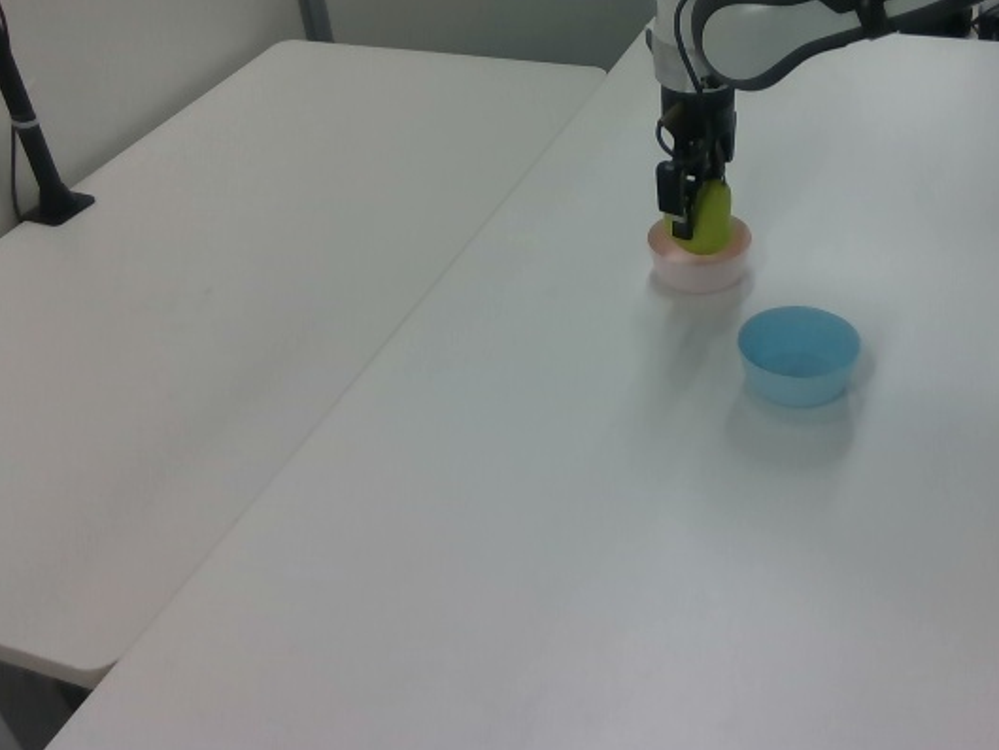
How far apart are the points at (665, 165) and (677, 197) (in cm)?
3.6
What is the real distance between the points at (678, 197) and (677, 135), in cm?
6.3
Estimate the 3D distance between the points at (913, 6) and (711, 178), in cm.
38.8
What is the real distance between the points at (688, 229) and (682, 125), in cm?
12.2
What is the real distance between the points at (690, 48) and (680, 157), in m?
0.12
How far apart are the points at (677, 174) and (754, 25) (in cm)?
22.8
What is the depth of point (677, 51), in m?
1.10
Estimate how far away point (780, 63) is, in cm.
97.1
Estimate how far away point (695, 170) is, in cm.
119.5
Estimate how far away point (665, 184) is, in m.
1.17
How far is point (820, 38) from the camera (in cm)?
94.6
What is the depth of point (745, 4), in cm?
95.2
